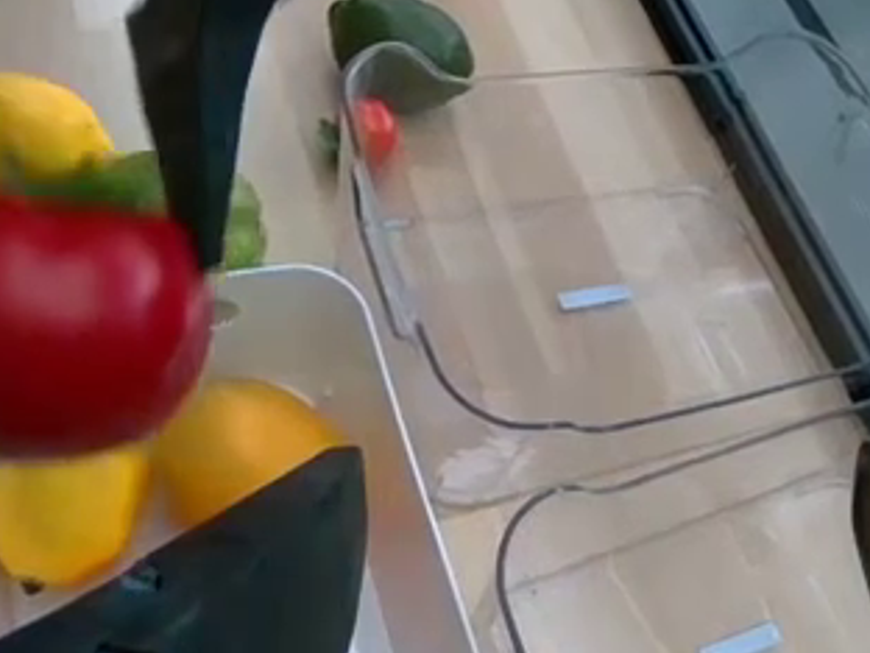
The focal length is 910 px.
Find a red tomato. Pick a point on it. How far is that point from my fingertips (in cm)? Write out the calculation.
Where the fingertips would meet: pixel (601, 498), depth ≈ 10.9 cm
Red tomato: pixel (48, 339), depth ≈ 17.6 cm
Forward = object depth - fingertip depth = 17.6 - 10.9 = 6.7 cm
Right of the fingertips ≈ -10.1 cm
Down from the fingertips ≈ -1.9 cm
Total distance = sqrt(forward^2 + right^2 + down^2) = sqrt(6.7^2 + (-10.1)^2 + (-1.9)^2) = 12.3 cm
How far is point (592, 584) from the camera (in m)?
0.379
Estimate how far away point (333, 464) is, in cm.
10.0
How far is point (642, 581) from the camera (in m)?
0.386
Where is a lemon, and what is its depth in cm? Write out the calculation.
Pixel: (246, 433)
Edges: (160, 479), (301, 399)
Apparent size = sqrt((301 - 160)^2 + (479 - 399)^2) = 162 px
Real size ≈ 5.5 cm
Distance from the camera = focal length * real size / apparent size = 910 * 5.5 / 162 = 30.9 cm
